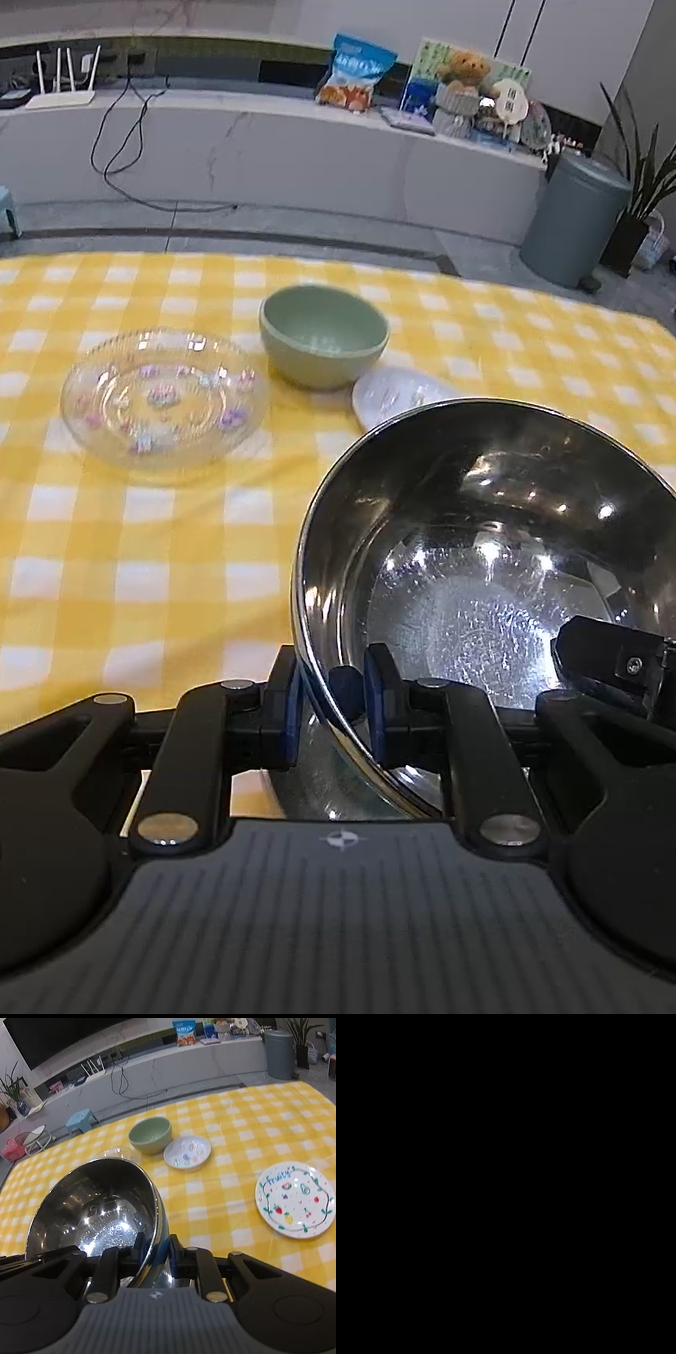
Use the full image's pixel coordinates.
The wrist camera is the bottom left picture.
1. the depth at the fruit plate seen at (x=296, y=1200)? No need to be exact.
The depth is 28 cm.
2. How far away does the spot at pixel (x=234, y=1158) sit from the point where this was shot? No need to be exact.
The depth is 38 cm.
3. Guess how far the spot at pixel (x=31, y=1319) is from the lens. No need to be exact.
About 4 cm from the camera.
4. From where this photo was taken, how far away is the spot at pixel (x=303, y=1116)? No need to be exact.
I'd say 40 cm.
5. What's the camera depth reading for the spot at pixel (x=178, y=1130)? No need to be exact.
48 cm.
6. i need the depth for the spot at pixel (x=189, y=1044)
No need to be exact.
Looks like 144 cm.
7. How distant is the spot at pixel (x=189, y=1044) from the fruit plate seen at (x=296, y=1200)? No need to be exact.
I get 169 cm.
